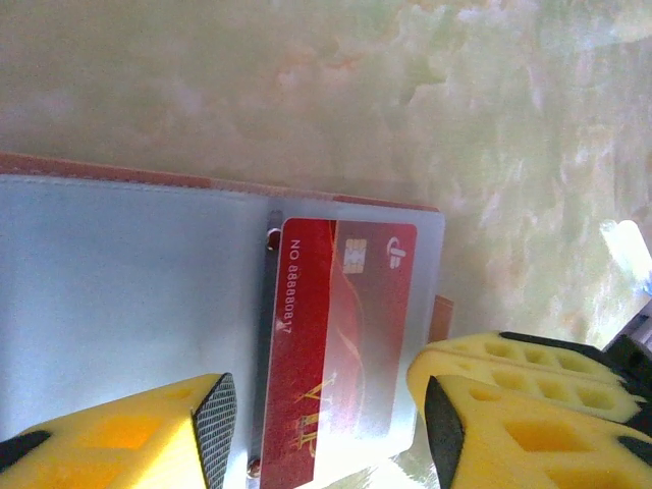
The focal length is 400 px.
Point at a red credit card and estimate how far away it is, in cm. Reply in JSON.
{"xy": [344, 270], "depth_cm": 12.2}
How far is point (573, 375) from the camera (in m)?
0.13
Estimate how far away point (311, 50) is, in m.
0.12
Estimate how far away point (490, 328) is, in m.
0.22
